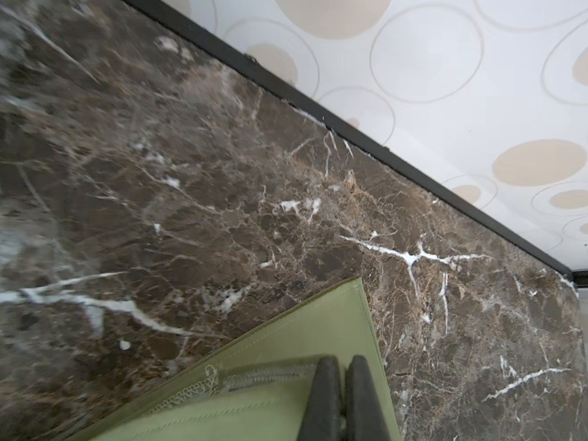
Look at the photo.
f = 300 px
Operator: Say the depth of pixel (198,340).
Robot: 23.1 centimeters
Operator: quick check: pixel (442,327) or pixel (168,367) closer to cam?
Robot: pixel (168,367)
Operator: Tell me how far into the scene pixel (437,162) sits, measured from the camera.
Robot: 38.9 centimeters
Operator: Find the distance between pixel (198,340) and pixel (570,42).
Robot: 36.7 centimeters
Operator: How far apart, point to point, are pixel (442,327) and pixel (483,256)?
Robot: 13.9 centimeters
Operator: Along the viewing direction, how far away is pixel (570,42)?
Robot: 20.8 centimeters
